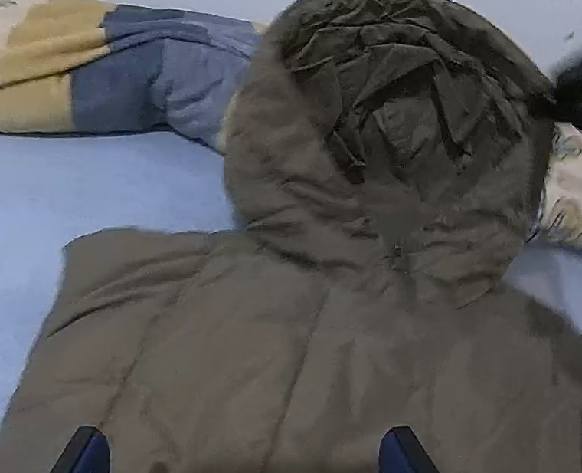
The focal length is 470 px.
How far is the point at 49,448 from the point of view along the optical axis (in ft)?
0.534

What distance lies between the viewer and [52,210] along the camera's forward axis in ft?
1.256

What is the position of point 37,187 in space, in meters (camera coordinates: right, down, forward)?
(-0.239, -0.054, 0.406)

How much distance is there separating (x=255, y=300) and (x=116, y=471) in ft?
0.387

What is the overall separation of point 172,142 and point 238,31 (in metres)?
0.192

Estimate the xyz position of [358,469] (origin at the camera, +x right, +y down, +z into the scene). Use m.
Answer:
(0.030, 0.094, 0.176)

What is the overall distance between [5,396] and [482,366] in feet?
0.942

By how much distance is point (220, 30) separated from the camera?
53.6cm

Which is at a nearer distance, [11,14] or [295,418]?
[295,418]

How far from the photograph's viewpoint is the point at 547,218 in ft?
1.972

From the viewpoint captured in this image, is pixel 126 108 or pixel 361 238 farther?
pixel 126 108

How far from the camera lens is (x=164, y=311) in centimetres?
22.9

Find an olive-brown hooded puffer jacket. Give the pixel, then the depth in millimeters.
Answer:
[311,395], 203 millimeters

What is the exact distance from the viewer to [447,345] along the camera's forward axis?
273mm

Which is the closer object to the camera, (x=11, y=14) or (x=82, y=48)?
(x=82, y=48)

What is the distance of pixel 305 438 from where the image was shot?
18.4 centimetres

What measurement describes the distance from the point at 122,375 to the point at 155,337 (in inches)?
1.04

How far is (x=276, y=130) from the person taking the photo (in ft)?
1.220
